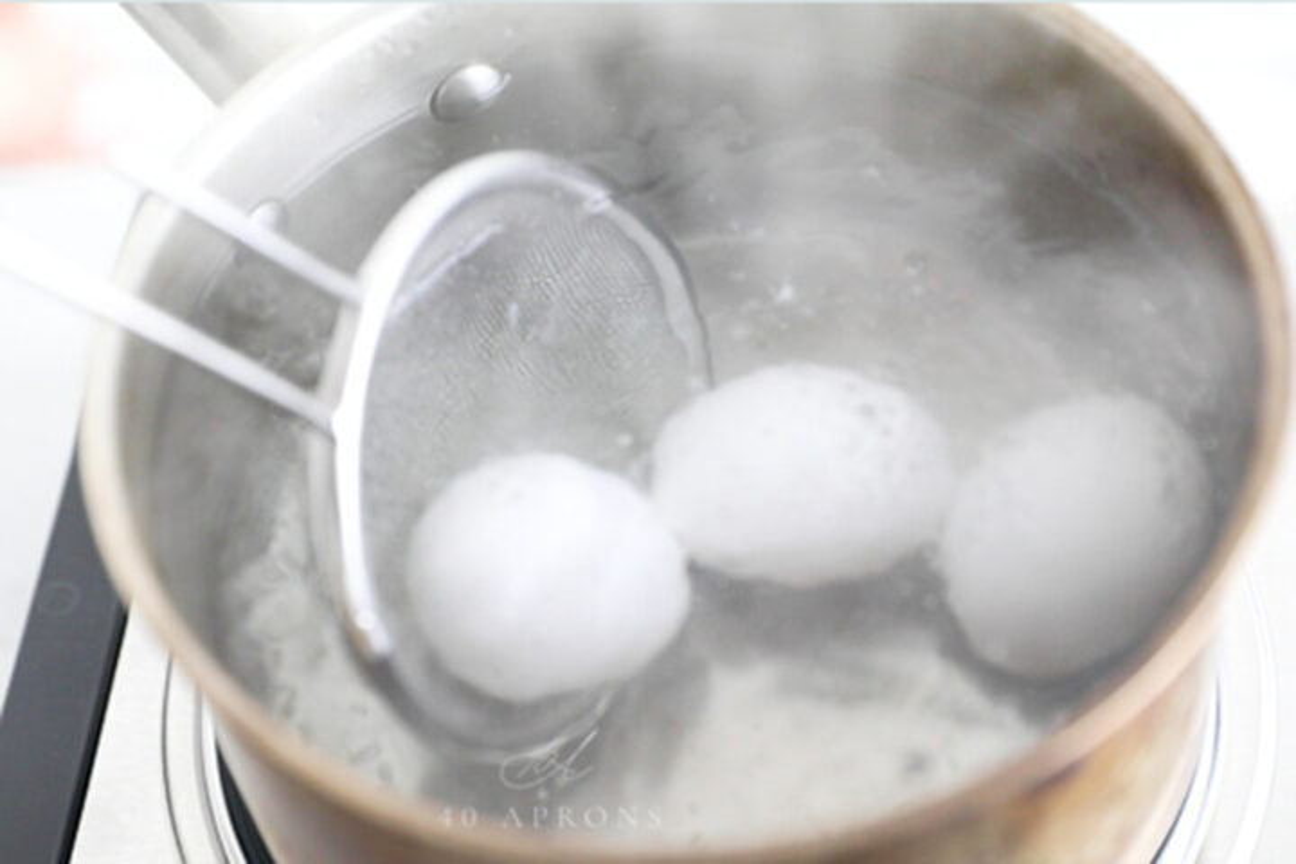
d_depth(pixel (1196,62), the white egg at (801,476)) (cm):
9.8
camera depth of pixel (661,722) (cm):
41.5
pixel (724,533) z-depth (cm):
42.2
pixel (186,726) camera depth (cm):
41.8
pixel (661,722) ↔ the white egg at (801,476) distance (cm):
5.2
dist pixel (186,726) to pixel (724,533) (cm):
10.6
